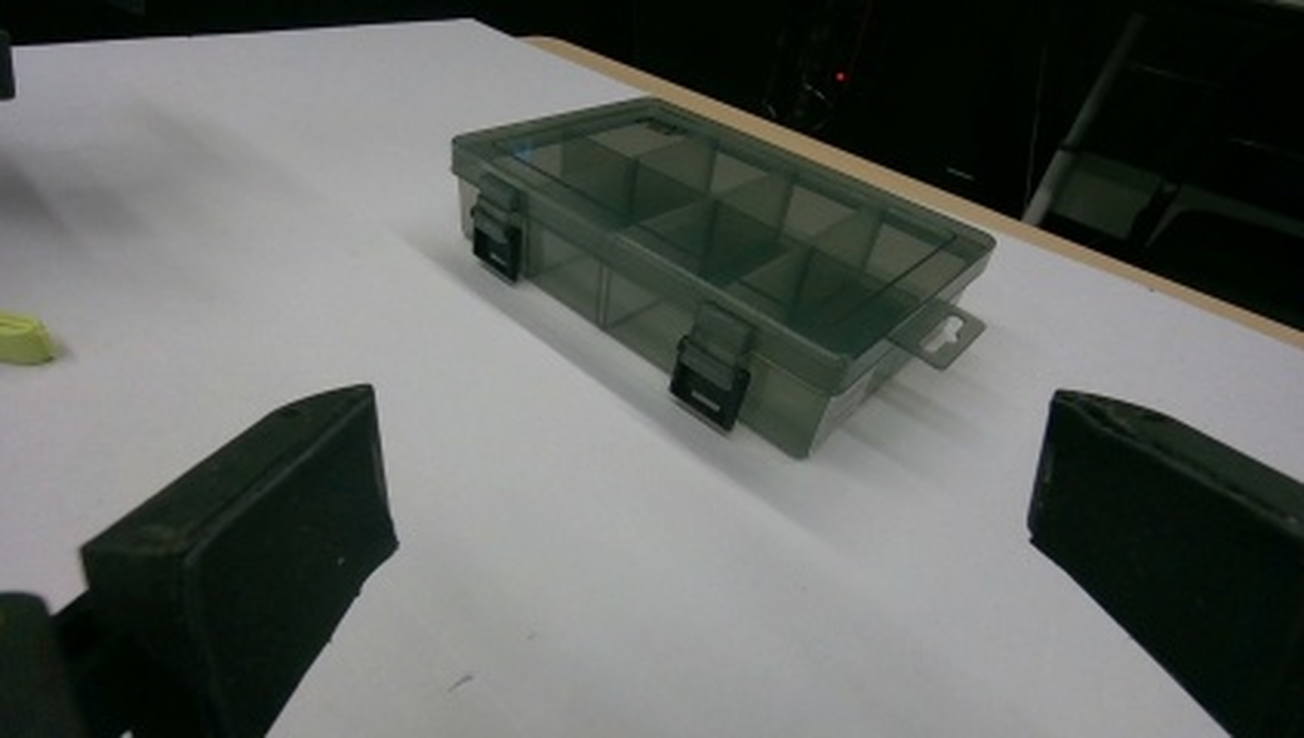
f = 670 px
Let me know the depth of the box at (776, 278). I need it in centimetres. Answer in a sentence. Along the camera's viewing axis, the box at (776, 278) is 25.3 centimetres out.
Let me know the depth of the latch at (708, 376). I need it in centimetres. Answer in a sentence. Along the camera's viewing axis, the latch at (708, 376) is 22.4 centimetres out.
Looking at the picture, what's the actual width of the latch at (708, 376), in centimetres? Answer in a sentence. The width across the latch at (708, 376) works out to 2.7 centimetres.
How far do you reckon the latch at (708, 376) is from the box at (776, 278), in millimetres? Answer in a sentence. Going straight from the latch at (708, 376) to the box at (776, 278) covers 54 millimetres.
